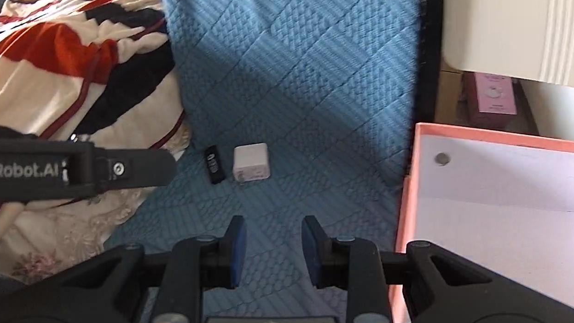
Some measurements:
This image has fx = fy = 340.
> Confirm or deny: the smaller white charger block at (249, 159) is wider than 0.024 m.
yes
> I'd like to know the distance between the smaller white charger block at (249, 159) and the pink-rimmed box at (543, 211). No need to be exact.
0.42 m
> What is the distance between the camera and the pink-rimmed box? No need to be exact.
0.34 m
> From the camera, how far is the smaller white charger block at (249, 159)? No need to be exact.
0.48 m
